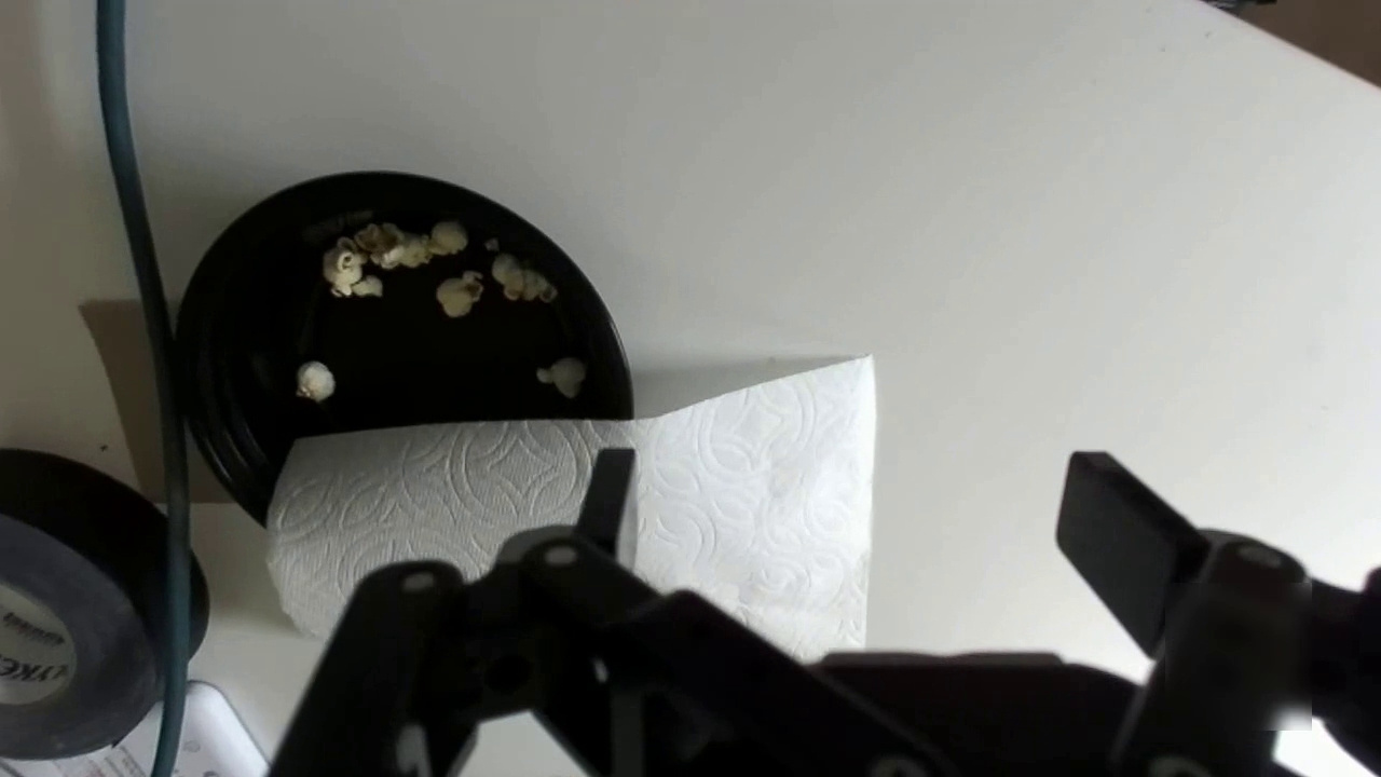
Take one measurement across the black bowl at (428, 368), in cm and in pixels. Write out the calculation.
Actual span ≈ 16.5 cm
Opposite edges: (186, 379), (577, 269)
Apparent span = sqrt((577 - 186)^2 + (379 - 269)^2) = 406 px
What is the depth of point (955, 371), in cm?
36.5
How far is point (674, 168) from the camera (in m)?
0.329
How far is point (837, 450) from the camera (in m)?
0.370
